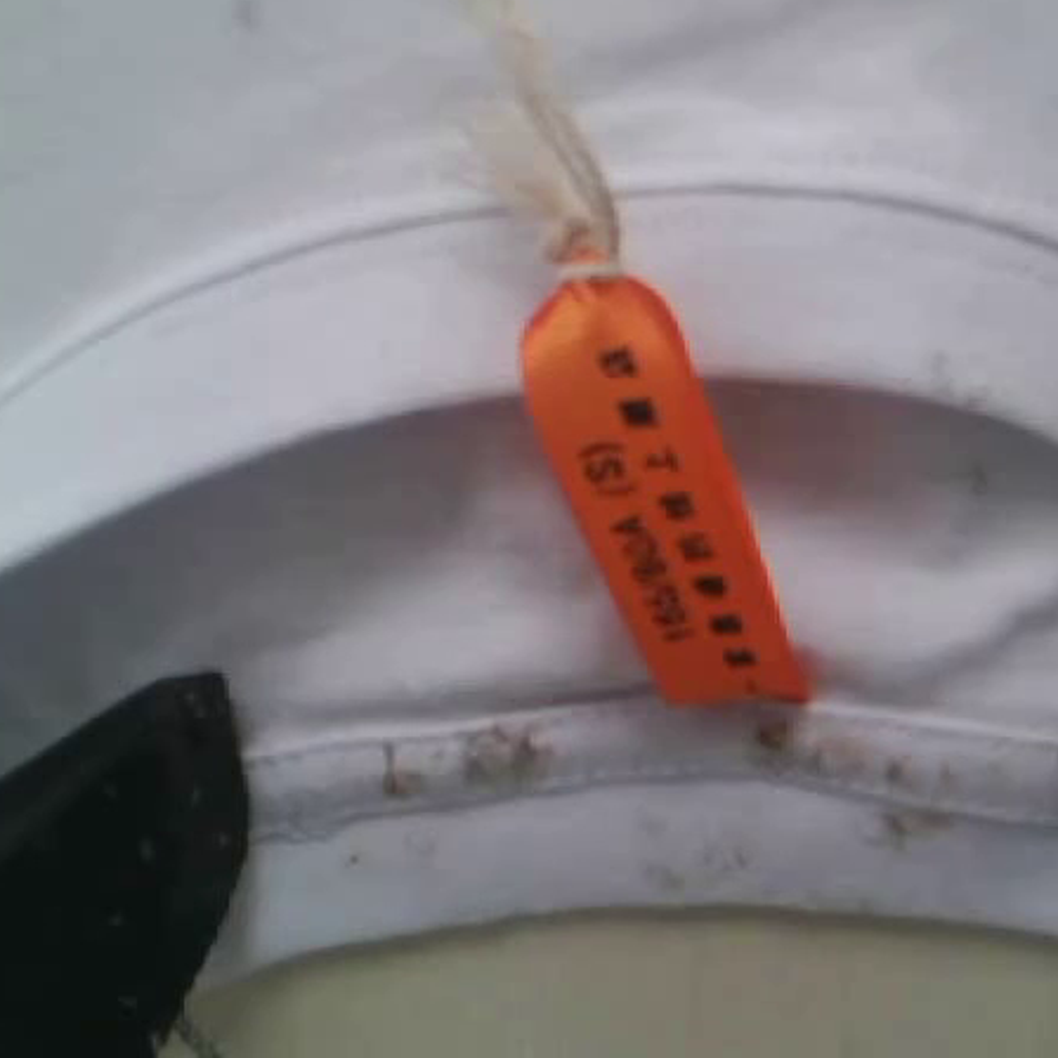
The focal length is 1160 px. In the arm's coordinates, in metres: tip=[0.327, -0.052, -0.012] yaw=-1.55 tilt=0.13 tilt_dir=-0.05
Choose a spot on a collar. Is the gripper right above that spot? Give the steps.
Collar: at (709, 801)
Spot straight below the gripper: (695, 731)
Error right in the image ≈ 0.002 m
Error up in the image ≈ -0.009 m
Image right, in the arm's axes = (cos(yaw), sin(yaw)) = (cos(-1.55), sin(-1.55)) = (0.021, -1.000)
Image up, in the arm's axes = (-sin(yaw), cos(yaw)) = (1.000, 0.021)
Move = error right × image right + error up × image up = 0.002 × (0.021, -1.000) + (-0.009) × (1.000, 0.021) = (-0.009, -0.002) m
New position = tip + move = (0.327, -0.052) + (-0.009, -0.002) = (0.318, -0.054) m
Distance to move = √((-0.009)² + (-0.002)²) = 0.009 m
Lined up (within 0.02 m)? 0.009 < 0.02, so yes
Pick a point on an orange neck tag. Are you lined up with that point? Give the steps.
Orange neck tag: at (657, 494)
Spot straight below the gripper: (695, 731)
Error right in the image ≈ -0.003 m
Error up in the image ≈ 0.030 m
Image right, in the arm's axes = (cos(yaw), sin(yaw)) = (cos(-1.55), sin(-1.55)) = (0.021, -1.000)
Image up, in the arm's axes = (-sin(yaw), cos(yaw)) = (1.000, 0.021)
Move = error right × image right + error up × image up = -0.003 × (0.021, -1.000) + 0.030 × (1.000, 0.021) = (0.030, 0.004) m
New position = tip + move = (0.327, -0.052) + (0.030, 0.004) = (0.357, -0.048) m
Distance to move = √(0.030² + 0.004²) = 0.030 m
Lined up (within 0.02 m)? 0.030 ≥ 0.02, so no
